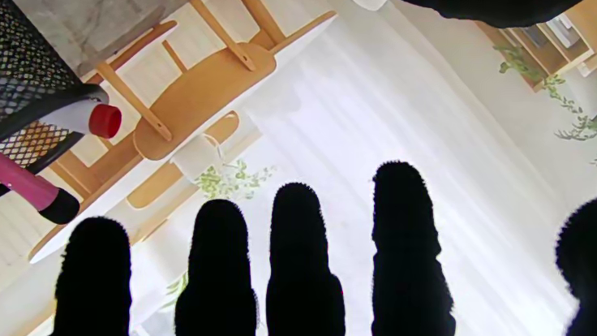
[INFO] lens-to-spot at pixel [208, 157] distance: 472 millimeters
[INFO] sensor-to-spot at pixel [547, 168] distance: 509 millimeters
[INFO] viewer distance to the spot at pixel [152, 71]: 485 millimeters
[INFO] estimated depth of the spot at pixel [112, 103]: 482 millimeters
